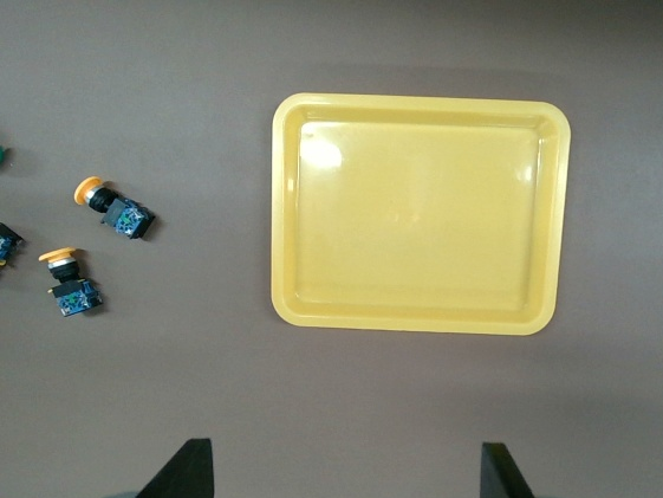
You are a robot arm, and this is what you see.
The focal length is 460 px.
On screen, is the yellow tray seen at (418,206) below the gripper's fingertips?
no
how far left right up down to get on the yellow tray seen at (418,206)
2.4 inches right, 4.3 inches up
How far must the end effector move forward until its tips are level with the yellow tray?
15.8 inches
